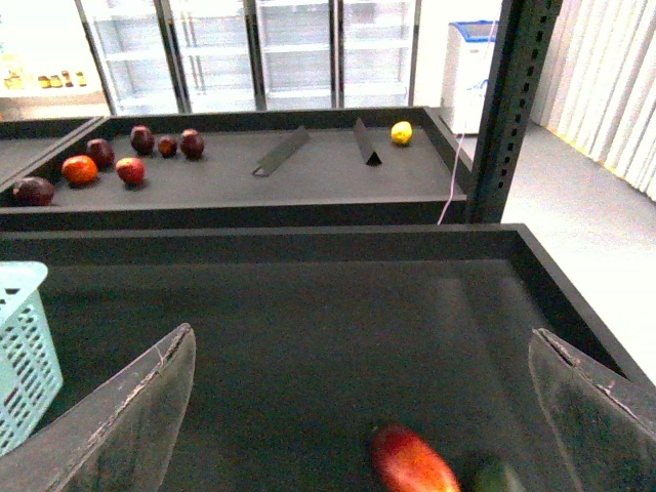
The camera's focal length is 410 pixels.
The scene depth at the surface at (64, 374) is 57.4 centimetres.
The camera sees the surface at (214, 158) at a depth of 131.3 centimetres.
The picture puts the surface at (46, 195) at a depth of 103.3 centimetres.
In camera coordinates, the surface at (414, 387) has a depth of 56.0 centimetres.
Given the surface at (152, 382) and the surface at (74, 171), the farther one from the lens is the surface at (74, 171).
